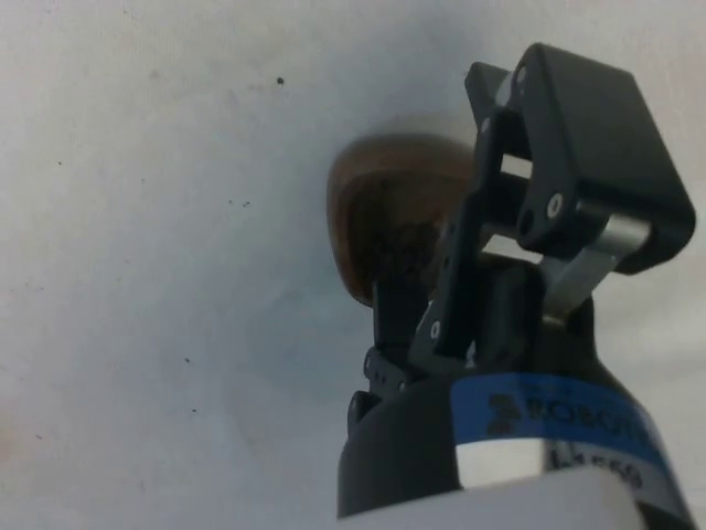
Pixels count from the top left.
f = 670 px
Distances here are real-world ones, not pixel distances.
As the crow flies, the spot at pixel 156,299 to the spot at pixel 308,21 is 16.7cm.
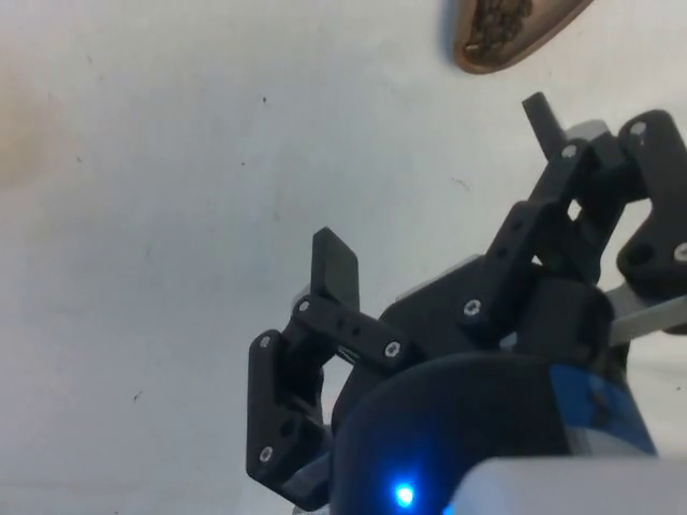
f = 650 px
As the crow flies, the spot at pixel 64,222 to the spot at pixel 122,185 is 5.5cm.
